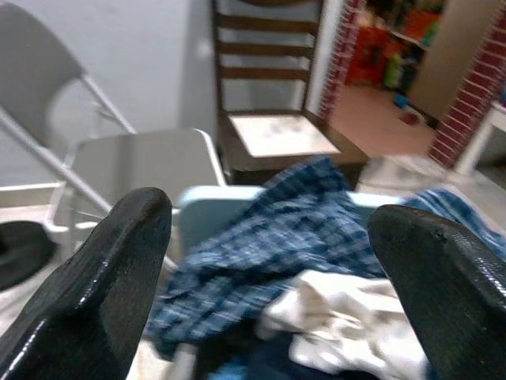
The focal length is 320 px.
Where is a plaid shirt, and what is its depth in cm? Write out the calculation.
Location: (303, 225)
Edges: (168, 284), (357, 214)
Span in the image = √((357 − 168)² + (284 − 214)²) = 202 px
Actual span ≈ 20.6 cm
Depth = focal length × actual span / span in the image = 320 × 20.6 / 202 = 32.6 cm
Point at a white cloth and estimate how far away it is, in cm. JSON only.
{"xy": [350, 322], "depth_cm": 22.7}
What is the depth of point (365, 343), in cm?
22.2
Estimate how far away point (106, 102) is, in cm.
90.4
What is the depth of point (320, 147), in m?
0.98
